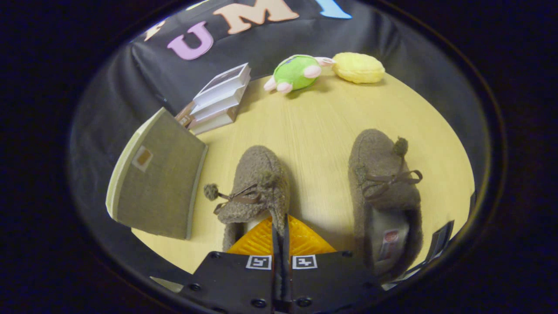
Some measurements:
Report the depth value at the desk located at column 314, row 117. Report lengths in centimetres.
29.5

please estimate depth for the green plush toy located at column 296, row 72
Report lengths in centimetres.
29.8

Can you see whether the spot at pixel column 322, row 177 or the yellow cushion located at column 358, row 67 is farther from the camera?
yellow cushion located at column 358, row 67

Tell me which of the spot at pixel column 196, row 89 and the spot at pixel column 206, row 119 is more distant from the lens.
spot at pixel column 196, row 89

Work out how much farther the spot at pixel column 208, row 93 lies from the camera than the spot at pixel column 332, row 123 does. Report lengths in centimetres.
6.2

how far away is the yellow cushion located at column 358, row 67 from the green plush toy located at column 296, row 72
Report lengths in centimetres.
18.2

